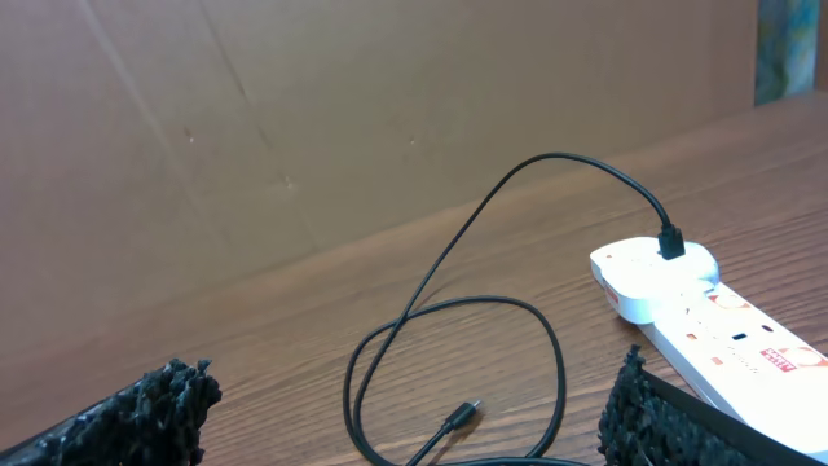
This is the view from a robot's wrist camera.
The connector at (670, 240) lies ahead of the gripper tips, along the gripper axis, by 188 mm.
With respect to the fingers, the connector at (670, 240) is located on the right.
